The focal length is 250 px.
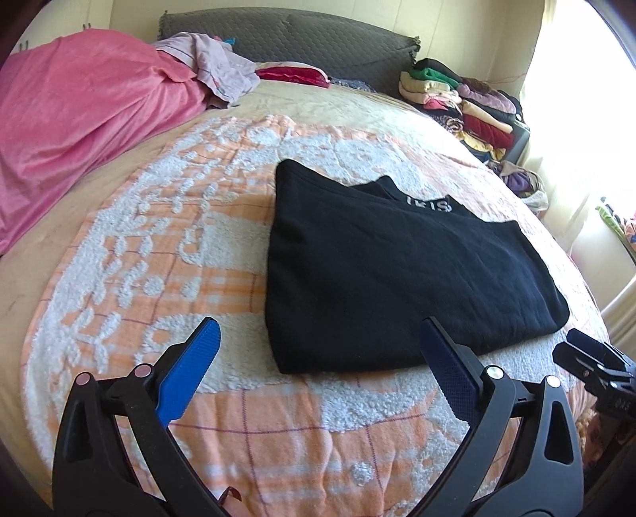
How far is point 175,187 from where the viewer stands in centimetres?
26.9

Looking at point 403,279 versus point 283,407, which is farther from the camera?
point 403,279

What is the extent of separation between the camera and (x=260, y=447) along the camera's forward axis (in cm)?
11.1

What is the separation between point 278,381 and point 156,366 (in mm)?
94

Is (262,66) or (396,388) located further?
(262,66)

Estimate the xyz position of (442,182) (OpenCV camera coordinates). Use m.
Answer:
(0.269, -0.154, 0.465)

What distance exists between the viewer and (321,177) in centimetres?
26.8

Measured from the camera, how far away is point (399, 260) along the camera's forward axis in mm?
214

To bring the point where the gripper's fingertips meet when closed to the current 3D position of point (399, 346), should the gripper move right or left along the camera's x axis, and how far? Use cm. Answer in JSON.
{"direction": "right", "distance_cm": 5.9}

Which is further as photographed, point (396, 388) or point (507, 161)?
point (507, 161)

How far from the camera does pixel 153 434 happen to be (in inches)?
1.47

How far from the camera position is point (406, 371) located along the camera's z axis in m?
0.164

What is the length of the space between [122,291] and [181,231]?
0.088m

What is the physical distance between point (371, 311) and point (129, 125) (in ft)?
1.719

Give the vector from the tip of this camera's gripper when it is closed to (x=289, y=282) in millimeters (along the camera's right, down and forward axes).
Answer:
(-20, -14, 45)

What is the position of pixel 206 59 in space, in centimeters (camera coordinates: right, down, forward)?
(-32.9, -57.9, 50.0)

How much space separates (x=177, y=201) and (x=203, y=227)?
6.2 cm

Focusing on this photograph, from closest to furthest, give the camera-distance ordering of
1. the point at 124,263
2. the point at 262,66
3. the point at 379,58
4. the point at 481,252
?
the point at 124,263
the point at 481,252
the point at 262,66
the point at 379,58

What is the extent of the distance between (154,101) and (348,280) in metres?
0.539

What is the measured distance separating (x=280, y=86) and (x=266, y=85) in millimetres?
70

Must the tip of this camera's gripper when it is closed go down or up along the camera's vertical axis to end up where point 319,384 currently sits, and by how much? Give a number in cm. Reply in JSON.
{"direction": "down", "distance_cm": 5.3}

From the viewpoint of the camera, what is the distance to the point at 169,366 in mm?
68

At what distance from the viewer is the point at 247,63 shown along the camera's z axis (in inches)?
43.36

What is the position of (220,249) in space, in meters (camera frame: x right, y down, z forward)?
(-0.091, -0.004, 0.217)

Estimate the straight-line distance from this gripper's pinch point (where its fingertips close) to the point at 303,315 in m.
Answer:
0.030

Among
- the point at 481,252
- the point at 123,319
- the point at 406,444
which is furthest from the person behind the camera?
the point at 481,252

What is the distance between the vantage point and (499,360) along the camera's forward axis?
177 millimetres
